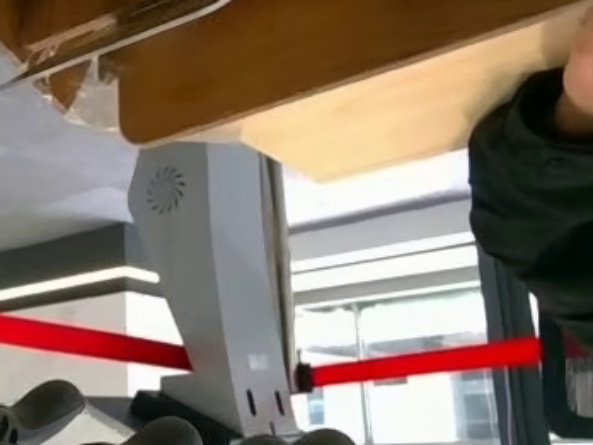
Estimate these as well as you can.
Operator: Need depth of the spot at pixel (x=43, y=43) from the camera. A rough figure will do.
Robot: 0.2 m.
Operator: what is distance between the spot at pixel (x=19, y=377) and the spot at pixel (x=60, y=241)
A rough figure will do.
Robot: 0.7 m.
Operator: between the spot at pixel (x=207, y=266) and the spot at pixel (x=109, y=246) which is further from camera
Robot: The spot at pixel (x=109, y=246).
Operator: How far is the spot at pixel (x=237, y=63) from me, looking through this camera? A rough figure will do.
Robot: 0.2 m.
